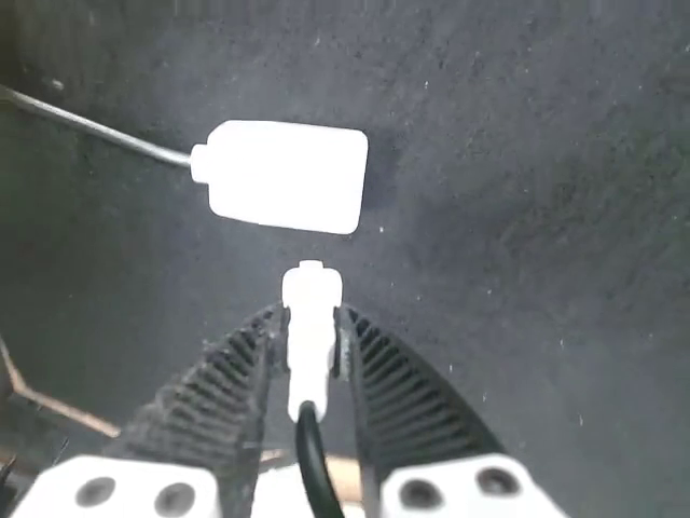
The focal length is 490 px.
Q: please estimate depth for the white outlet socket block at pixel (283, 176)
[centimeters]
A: 14.5 cm
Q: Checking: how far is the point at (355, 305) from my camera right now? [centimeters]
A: 19.0 cm
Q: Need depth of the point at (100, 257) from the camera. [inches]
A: 7.3 in
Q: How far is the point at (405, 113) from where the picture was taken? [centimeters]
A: 15.6 cm
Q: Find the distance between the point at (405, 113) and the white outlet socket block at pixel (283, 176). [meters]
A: 0.045 m
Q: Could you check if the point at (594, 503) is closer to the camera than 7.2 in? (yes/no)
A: no
